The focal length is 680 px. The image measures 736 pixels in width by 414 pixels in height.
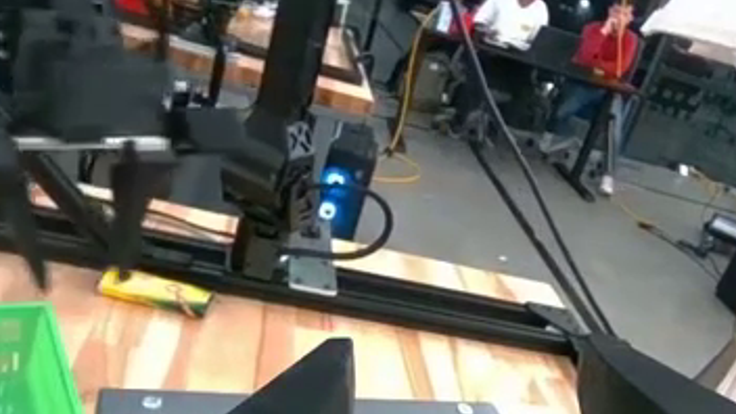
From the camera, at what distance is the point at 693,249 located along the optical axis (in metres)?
4.083

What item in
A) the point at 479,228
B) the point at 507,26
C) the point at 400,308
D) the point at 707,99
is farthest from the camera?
the point at 707,99

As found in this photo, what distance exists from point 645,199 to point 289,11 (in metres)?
4.714

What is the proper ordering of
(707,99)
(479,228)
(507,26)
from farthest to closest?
(707,99) > (507,26) > (479,228)

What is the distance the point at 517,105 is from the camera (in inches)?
182.84

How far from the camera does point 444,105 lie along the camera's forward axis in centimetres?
497.5

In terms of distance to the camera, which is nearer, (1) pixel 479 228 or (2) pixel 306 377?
(2) pixel 306 377

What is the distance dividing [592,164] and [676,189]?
89.7 centimetres

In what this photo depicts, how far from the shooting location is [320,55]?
2.063 feet

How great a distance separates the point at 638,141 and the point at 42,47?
5433 millimetres

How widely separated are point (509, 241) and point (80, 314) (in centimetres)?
297.1

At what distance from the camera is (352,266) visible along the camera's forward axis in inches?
31.90

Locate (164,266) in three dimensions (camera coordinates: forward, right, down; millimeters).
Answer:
(674, -196, 59)

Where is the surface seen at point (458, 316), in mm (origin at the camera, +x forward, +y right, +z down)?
(749, 102, 122)

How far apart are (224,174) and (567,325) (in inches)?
16.96

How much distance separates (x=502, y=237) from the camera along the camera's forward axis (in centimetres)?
345.0

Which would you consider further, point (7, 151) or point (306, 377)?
point (7, 151)

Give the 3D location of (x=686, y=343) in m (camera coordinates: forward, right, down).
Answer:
(2.846, 1.392, 0.595)

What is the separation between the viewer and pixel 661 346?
275.5 centimetres

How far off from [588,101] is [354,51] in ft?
9.427

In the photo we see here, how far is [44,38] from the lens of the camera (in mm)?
355

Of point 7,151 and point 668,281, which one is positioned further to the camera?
point 668,281

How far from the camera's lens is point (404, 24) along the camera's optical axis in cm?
512.8
